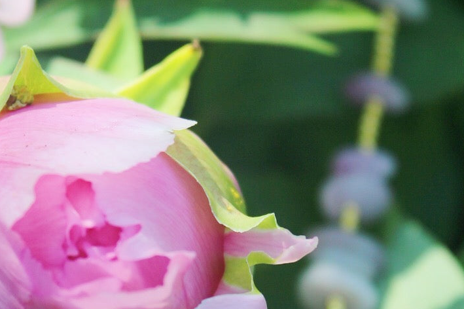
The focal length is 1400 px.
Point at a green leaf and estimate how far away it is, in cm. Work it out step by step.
Position in the image: (204, 8)
Endpoints: (3, 29), (368, 11)
Span in the image = √((368 − 3)² + (29 − 11)²) = 365 px
Real span ≈ 5.2 cm
Depth = focal length × real span ÷ span in the image = 1400 × 5.2 ÷ 365 = 19.9 cm
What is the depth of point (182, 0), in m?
0.202
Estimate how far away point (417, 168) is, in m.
0.242
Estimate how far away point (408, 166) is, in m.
0.242
